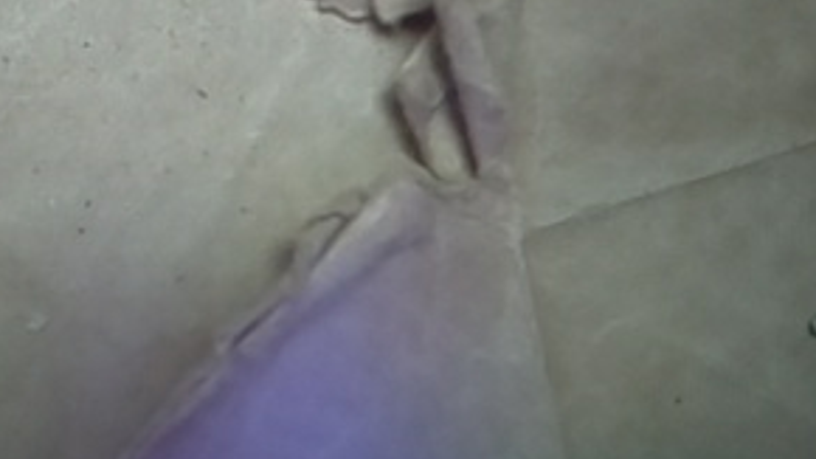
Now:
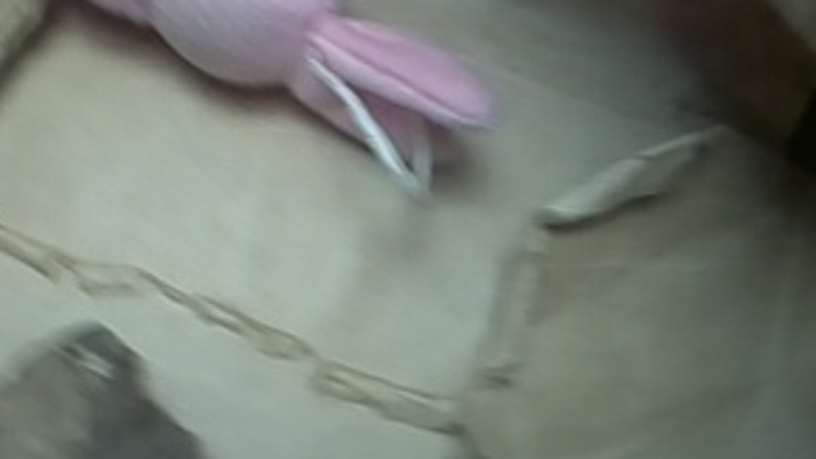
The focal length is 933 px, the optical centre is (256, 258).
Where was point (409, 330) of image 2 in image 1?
out of view
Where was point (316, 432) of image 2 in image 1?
out of view
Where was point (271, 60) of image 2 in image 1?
out of view
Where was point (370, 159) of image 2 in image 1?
out of view
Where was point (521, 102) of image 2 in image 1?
out of view
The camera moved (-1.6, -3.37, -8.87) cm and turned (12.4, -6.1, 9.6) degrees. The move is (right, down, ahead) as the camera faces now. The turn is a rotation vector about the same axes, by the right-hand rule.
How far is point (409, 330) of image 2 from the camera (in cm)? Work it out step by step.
Match in image 1: out of view, so can't triangulate
Depth by eye ≈ 16.4 cm
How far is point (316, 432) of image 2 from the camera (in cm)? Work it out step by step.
Match in image 1: out of view, so can't triangulate
Depth by eye ≈ 16.2 cm
